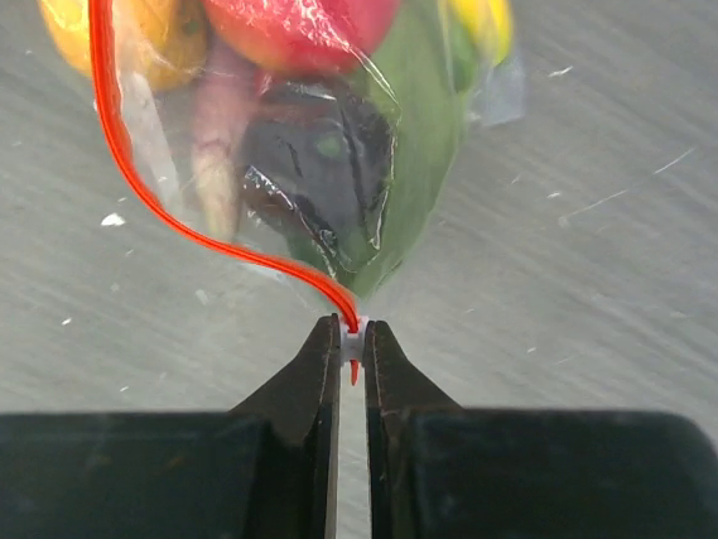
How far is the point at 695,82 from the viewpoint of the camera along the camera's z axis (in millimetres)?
302

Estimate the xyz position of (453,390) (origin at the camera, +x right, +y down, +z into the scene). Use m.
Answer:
(0.058, 0.075, 0.305)

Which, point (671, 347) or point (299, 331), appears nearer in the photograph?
point (299, 331)

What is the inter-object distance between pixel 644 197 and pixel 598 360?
0.11 metres

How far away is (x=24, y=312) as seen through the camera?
0.28m

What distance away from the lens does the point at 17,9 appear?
259 mm

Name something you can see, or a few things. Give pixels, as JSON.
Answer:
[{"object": "green pod", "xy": [428, 133]}]

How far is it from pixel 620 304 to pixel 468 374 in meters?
0.11

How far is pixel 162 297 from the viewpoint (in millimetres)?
282

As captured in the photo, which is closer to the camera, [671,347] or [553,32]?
[553,32]

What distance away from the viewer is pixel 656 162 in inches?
11.99

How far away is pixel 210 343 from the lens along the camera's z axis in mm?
287

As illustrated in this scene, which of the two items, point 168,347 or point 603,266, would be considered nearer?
point 168,347

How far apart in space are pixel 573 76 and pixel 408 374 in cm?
26.5

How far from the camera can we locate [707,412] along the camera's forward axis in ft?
1.07

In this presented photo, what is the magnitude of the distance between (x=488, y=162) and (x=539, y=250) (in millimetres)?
62

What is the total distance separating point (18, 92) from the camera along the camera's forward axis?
0.26 metres

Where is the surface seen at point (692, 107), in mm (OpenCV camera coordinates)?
(206, -100, 303)
